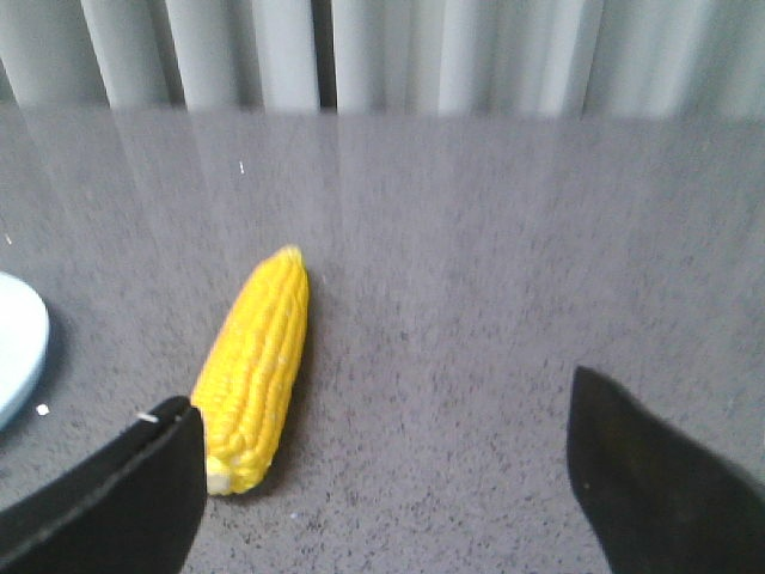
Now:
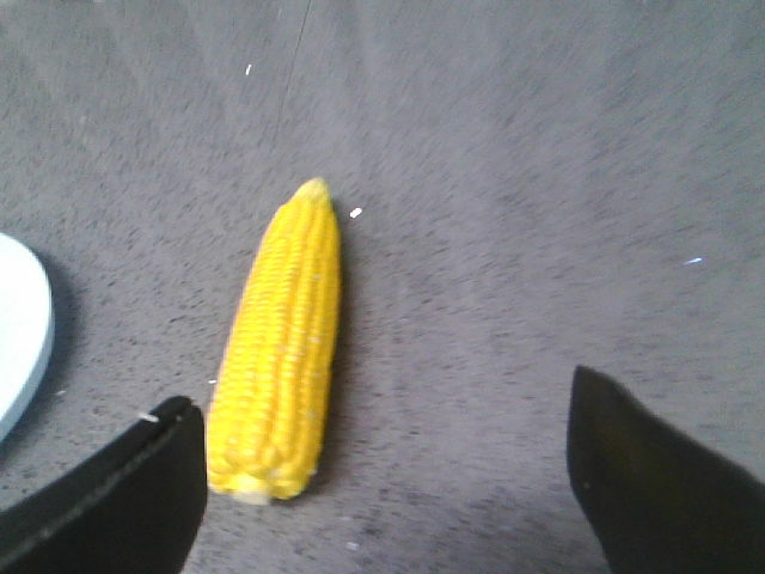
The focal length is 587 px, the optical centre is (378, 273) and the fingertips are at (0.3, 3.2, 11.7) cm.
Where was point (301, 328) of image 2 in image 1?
[272, 350]
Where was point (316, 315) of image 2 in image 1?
[285, 342]
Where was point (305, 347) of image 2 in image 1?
[274, 364]
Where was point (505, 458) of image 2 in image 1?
[437, 471]
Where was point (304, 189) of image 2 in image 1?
[283, 251]
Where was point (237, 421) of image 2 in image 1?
[210, 412]
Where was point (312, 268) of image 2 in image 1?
[285, 308]
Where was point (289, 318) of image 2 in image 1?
[263, 341]
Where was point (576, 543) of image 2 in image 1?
[490, 537]
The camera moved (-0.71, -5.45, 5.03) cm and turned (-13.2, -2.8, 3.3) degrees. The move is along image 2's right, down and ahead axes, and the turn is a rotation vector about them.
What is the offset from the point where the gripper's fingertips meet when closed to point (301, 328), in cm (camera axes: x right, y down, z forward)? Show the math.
In image 1: (272, 350)
Lens distortion: small
With the camera's turn undone = (272, 350) rotated by (13.2, 2.8, -3.3) degrees = (303, 219)
Parallax in y = 219 − 328 = -109 px
Pixels from centre = 219 − 273 = -54 px
Depth = (focal length × move down − pixels from centre × move ahead) / parallax = (587 × (-5.45) − (-54) × 5.03) / (-109) = (-3199.15 − (-271.62)) / (-109) = -2927.53 / (-109) = 26.9 cm
Right of the camera = (x − centre x) × depth / focal length = (301 − 378) × 26.9 / 587 = -3.5 cm
Down from the camera = (y − centre y) × depth / focal length = (328 − 273) × 26.9 / 587 = 2.5 cm
Offset = (right, down, depth) − fingertips = (-3.5, 2.5, 26.9) − (0.3, 3.2, 11.7) = (-3.8, -0.7, 15.2) cm
Would the fingertips close on that exact spot? no
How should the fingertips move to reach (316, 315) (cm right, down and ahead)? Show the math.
In image 1: (285, 342)
Lens distortion: small
With the camera's turn undone = (285, 342) rotated by (13.2, 2.8, -3.3) degrees = (315, 211)
Parallax in y = 211 − 315 = -104 px
Pixels from centre = 211 − 273 = -62 px
Depth = (focal length × move down − pixels from centre × move ahead) / parallax = (587 × (-5.45) − (-62) × 5.03) / (-104) = (-3199.15 − (-311.86)) / (-104) = -2887.29 / (-104) = 27.8 cm
Right of the camera = (x − centre x) × depth / focal length = (316 − 378) × 27.8 / 587 = -2.9 cm
Down from the camera = (y − centre y) × depth / focal length = (315 − 273) × 27.8 / 587 = 2.0 cm
Offset = (right, down, depth) − fingertips = (-2.9, 2.0, 27.8) − (0.3, 3.2, 11.7) = (-3.2, -1.2, 16.1) cm
Would the fingertips close on that exact spot? no
